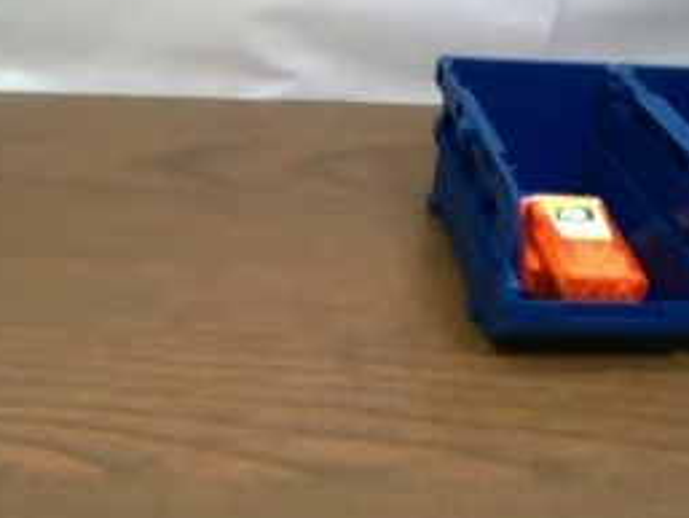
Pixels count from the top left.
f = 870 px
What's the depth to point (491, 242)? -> 38.9 centimeters
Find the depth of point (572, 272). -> 38.0 centimeters
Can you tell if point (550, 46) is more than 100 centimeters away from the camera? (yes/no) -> no
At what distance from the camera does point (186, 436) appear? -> 33.2 centimeters
